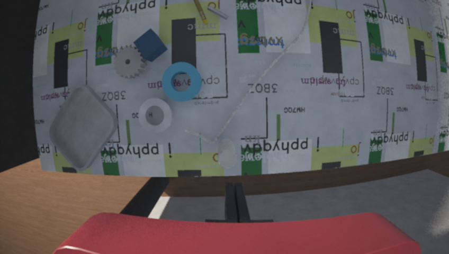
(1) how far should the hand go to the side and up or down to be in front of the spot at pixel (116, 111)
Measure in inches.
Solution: 7.7 inches left and 2.4 inches up
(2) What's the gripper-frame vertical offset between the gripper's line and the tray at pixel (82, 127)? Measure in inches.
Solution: 1.3 inches up
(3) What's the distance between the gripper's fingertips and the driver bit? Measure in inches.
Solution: 11.5 inches
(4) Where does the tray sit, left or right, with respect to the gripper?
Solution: left
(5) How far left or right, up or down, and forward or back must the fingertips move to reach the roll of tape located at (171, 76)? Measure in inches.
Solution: 3.5 inches left, 4.5 inches up and 7.0 inches forward
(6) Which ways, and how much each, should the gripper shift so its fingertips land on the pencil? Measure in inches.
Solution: 1.8 inches left, 8.8 inches up and 7.4 inches forward
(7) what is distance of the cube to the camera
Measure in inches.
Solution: 12.1 inches
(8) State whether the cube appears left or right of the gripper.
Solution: left
